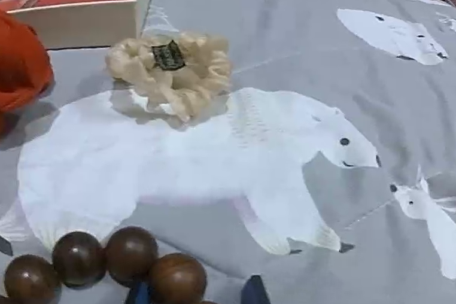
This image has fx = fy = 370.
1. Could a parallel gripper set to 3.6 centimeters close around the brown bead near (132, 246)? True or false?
True
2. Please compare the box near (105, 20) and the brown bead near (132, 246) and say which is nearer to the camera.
brown bead
